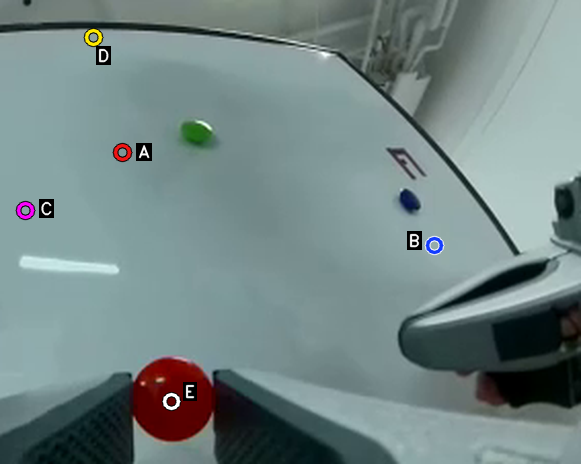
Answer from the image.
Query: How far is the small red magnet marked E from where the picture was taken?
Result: 95 mm
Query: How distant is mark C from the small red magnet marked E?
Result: 165 mm
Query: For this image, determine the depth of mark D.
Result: 308 mm
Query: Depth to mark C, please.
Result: 154 mm
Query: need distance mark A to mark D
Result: 243 mm
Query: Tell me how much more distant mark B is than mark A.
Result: 142 mm
